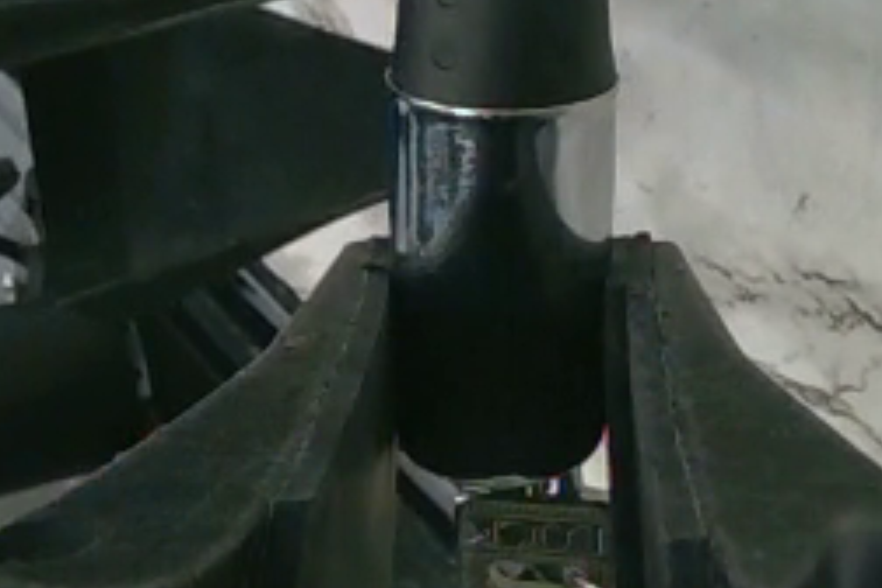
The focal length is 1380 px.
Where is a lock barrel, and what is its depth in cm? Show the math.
Position in the image: (498, 89)
Endpoints: (393, 178), (614, 178)
Apparent size = 614 − 393 = 221 px
Real size ≈ 2.0 cm
Distance from the camera = focal length × real size / apparent size = 1380 × 2.0 / 221 = 12.5 cm
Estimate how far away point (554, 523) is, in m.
0.142
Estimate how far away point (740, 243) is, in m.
0.279
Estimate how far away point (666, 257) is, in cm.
13.8
